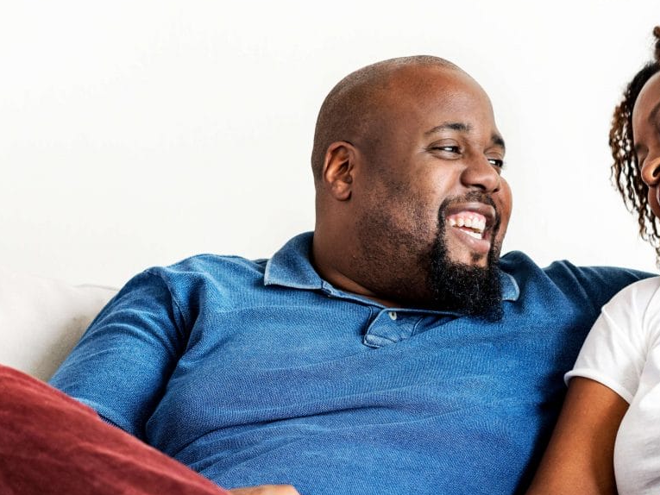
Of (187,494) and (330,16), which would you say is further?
(330,16)

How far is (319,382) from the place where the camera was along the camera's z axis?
170cm

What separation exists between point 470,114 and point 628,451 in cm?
64

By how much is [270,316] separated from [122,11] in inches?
33.6

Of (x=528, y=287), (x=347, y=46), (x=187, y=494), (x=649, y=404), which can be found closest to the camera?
(x=187, y=494)

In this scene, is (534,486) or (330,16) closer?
(534,486)

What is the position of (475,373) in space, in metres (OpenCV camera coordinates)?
(0.19, 0.16, 1.70)

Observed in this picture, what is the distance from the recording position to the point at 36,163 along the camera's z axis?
244cm

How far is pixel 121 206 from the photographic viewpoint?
2.43 meters

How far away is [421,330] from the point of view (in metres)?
1.80

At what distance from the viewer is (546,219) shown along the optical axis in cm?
229

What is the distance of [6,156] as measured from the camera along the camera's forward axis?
96.4 inches

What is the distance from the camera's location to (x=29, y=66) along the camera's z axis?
96.6 inches

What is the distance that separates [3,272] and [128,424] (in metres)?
0.42

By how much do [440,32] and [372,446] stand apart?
973 mm

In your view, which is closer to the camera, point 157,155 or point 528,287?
point 528,287

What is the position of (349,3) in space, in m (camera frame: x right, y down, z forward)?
(0.04, -0.43, 2.38)

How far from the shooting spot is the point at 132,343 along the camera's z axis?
5.81 ft

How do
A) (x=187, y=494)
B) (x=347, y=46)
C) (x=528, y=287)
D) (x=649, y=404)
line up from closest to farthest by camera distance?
(x=187, y=494) → (x=649, y=404) → (x=528, y=287) → (x=347, y=46)

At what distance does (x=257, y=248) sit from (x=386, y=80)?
19.6 inches

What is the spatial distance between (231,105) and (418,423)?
0.94m

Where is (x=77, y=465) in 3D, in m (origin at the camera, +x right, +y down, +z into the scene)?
(-0.21, 0.18, 1.11)

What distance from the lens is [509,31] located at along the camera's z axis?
232 cm
